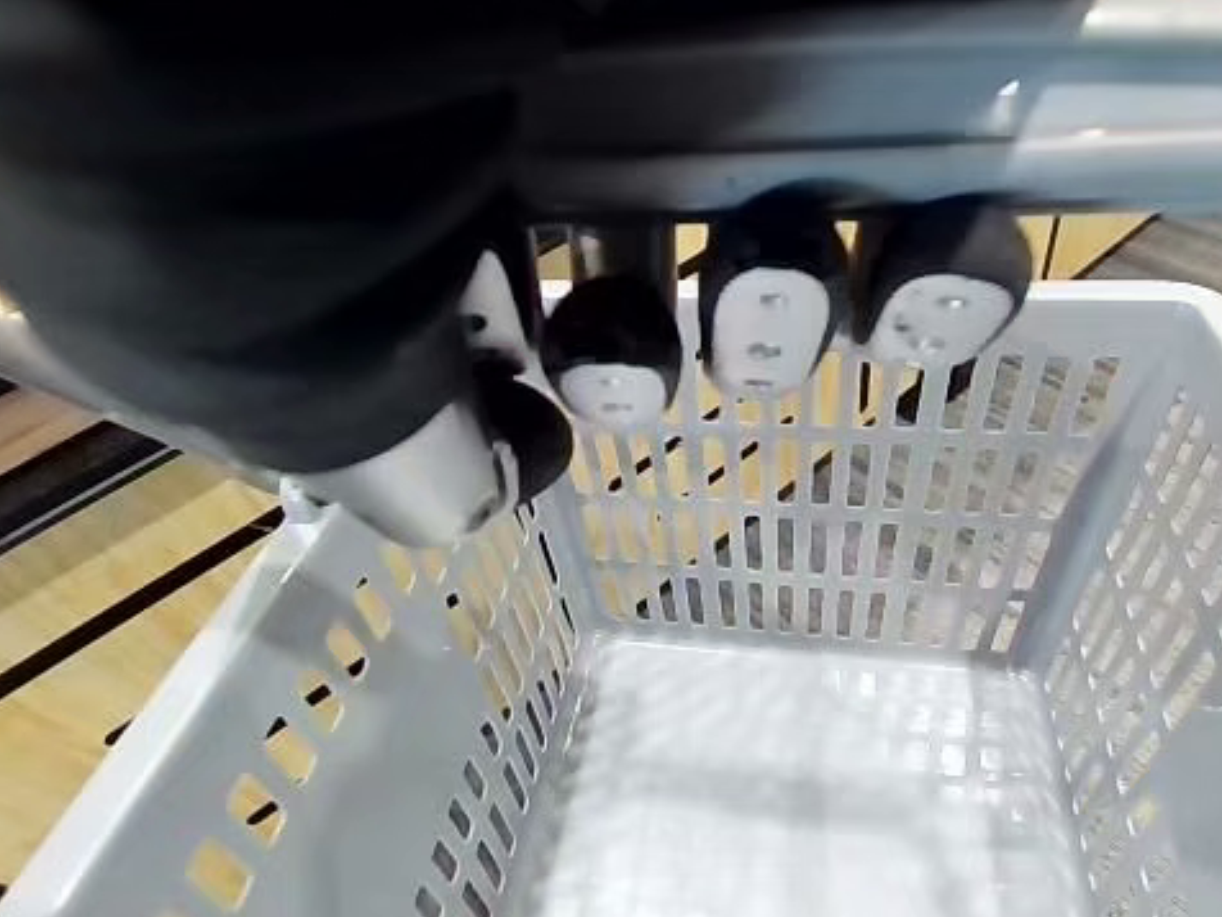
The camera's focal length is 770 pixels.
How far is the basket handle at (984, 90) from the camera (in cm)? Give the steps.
True size ≈ 1.8 cm
Edge pixels: (983, 3), (986, 193)
Apparent size = √((986 − 983)² + (193 − 3)²) = 190 px
Depth = focal length × true size / apparent size = 770 × 1.8 / 190 = 7.3 cm
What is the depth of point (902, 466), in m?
0.44
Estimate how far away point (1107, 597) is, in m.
0.28
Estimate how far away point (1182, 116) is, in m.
0.07
